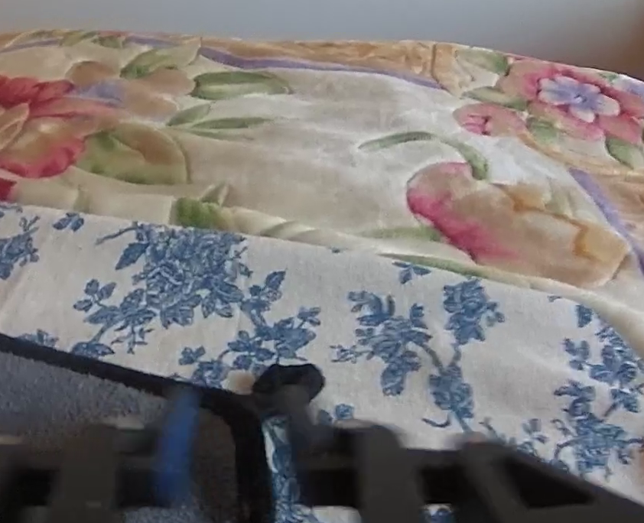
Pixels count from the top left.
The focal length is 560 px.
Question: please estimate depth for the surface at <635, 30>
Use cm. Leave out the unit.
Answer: 124

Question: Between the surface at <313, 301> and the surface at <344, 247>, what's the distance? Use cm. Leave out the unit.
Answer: 6

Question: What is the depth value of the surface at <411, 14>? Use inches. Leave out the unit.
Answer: 50

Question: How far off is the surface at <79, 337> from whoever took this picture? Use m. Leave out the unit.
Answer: 0.22

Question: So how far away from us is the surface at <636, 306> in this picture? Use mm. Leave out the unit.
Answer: 302

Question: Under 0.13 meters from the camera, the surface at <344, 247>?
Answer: No.

